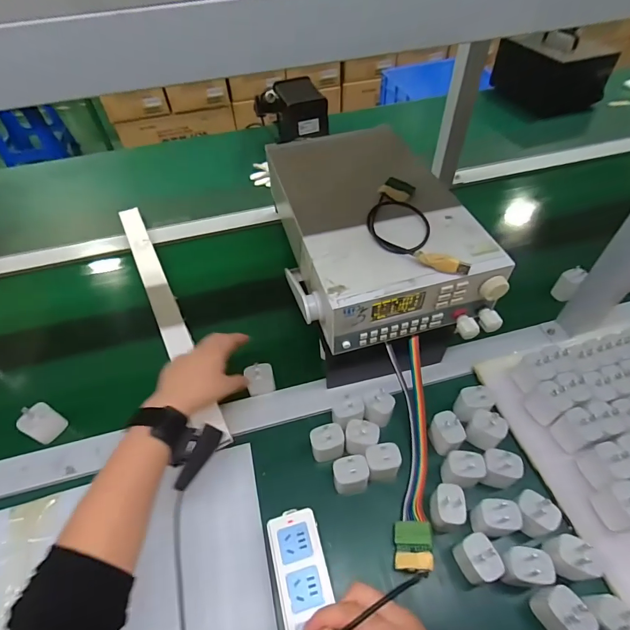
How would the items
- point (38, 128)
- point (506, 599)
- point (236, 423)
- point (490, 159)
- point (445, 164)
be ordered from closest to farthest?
point (506, 599)
point (236, 423)
point (445, 164)
point (490, 159)
point (38, 128)

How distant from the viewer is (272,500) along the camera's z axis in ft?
1.523

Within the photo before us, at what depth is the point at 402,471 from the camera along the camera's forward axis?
0.481 meters

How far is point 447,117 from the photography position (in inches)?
29.81

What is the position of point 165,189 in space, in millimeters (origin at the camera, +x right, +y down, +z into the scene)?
(-360, -303, 909)

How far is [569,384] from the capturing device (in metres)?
0.471

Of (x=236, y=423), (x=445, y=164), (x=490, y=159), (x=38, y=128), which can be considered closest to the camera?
(x=236, y=423)

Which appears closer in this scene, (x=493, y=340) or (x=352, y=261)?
(x=352, y=261)

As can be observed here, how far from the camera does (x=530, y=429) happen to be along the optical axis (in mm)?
501

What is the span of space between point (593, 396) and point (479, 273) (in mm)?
223

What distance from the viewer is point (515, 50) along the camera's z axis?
3.484 ft

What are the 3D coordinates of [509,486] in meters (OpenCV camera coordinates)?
(0.234, 0.207, 0.456)

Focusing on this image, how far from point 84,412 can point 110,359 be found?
17.0cm

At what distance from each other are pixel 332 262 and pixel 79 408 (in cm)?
106.4

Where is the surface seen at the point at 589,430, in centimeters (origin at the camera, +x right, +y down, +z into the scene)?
(31.9, 13.5, 43.9)

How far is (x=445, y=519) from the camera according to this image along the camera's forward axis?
1.326ft

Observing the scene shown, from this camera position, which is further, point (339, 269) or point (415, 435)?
point (415, 435)

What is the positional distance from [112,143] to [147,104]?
0.313 m

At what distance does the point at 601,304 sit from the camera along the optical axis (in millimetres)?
547

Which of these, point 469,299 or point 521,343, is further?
point 521,343

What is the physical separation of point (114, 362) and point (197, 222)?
0.678m

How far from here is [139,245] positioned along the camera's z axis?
747mm

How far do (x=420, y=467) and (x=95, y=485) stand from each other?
1.174ft
